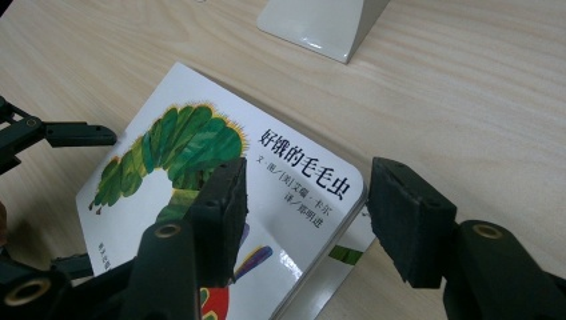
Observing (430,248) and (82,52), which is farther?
(82,52)

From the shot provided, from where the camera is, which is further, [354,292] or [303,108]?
[303,108]

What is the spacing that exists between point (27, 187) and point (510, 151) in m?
0.373

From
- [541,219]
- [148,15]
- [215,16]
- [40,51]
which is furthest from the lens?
[40,51]

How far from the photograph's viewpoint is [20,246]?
25.0 centimetres

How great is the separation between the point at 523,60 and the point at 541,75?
1.2 centimetres

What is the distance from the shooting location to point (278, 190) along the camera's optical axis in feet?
0.409

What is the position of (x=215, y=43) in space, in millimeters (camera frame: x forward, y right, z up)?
(232, -54, 94)

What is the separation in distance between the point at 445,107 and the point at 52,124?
258 millimetres

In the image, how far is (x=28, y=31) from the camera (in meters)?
0.336

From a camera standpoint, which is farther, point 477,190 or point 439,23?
point 439,23

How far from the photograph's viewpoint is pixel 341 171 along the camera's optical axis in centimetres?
10.7

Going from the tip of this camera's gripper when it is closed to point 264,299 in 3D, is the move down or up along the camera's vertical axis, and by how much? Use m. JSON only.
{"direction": "down", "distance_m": 0.042}

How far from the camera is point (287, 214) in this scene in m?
0.113

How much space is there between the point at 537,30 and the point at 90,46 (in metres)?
0.359

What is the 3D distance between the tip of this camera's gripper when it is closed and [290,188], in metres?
0.011

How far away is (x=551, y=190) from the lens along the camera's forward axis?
0.137 m

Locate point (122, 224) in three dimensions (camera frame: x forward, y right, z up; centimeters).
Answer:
(19.3, -10.7, -4.3)

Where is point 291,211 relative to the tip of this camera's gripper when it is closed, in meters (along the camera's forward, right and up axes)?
(0.000, -0.005, -0.013)

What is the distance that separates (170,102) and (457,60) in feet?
0.625

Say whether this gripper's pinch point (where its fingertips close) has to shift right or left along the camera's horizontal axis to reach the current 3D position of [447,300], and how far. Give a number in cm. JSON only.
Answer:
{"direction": "right", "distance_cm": 3.2}

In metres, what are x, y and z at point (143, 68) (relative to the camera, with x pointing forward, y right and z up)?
(0.254, -0.122, 0.080)

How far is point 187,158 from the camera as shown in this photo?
0.608 ft

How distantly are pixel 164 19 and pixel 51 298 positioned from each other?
26.5 cm

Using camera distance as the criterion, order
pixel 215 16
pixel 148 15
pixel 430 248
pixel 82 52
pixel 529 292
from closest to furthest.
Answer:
pixel 529 292, pixel 430 248, pixel 215 16, pixel 148 15, pixel 82 52

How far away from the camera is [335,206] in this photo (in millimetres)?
100

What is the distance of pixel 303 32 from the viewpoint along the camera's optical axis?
20.6cm
